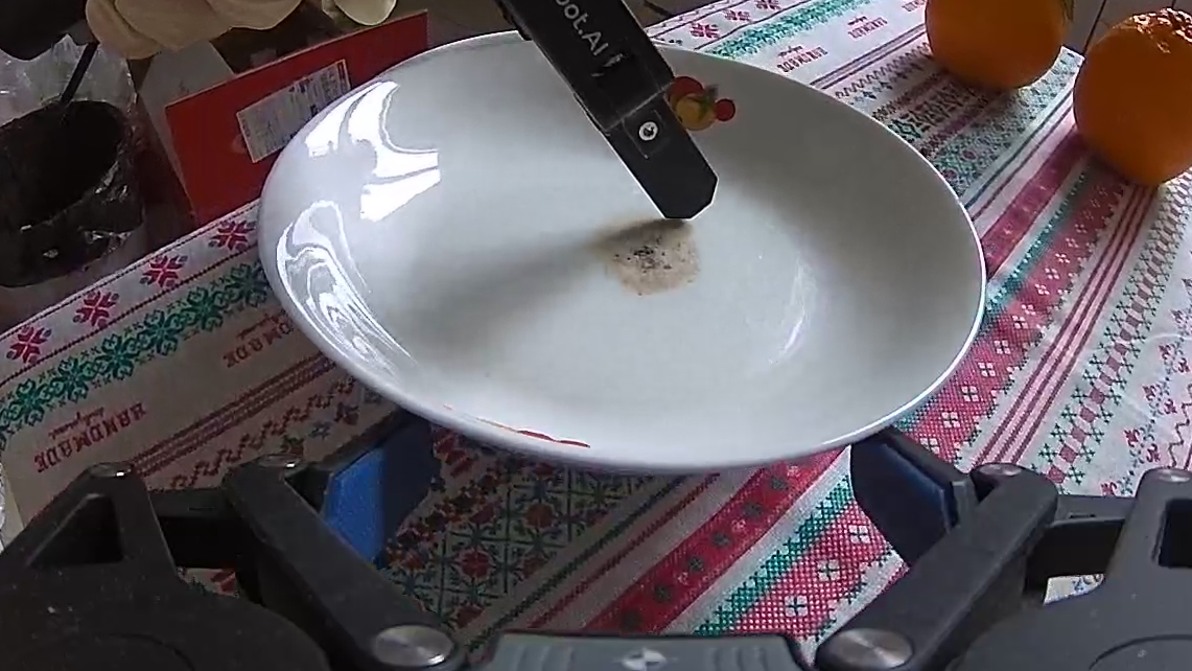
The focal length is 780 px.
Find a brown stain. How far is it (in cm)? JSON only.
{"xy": [649, 257], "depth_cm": 18.0}
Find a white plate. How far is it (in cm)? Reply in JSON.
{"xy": [458, 238], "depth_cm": 17.9}
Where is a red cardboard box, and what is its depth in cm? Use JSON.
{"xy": [231, 131], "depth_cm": 70.9}
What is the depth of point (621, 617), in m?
0.180
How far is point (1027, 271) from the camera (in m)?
0.298
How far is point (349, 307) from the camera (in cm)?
14.8
